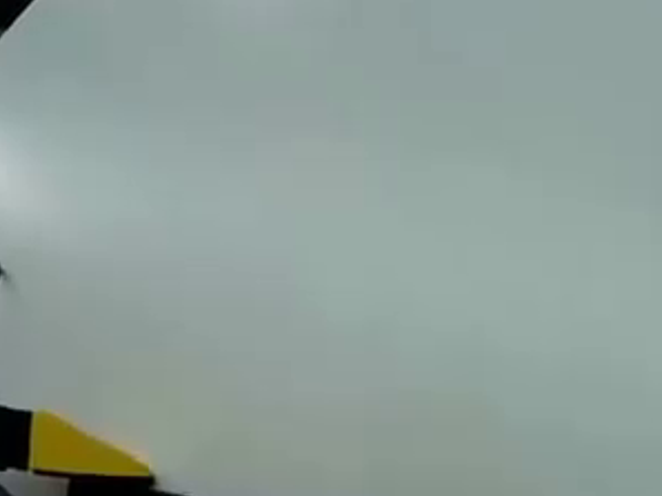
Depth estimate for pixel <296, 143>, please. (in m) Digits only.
0.213
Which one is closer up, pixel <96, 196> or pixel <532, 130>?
pixel <532, 130>
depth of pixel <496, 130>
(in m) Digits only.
0.183
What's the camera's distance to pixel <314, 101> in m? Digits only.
0.224
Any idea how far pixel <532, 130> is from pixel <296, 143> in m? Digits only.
0.103
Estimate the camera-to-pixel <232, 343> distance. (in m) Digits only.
0.172
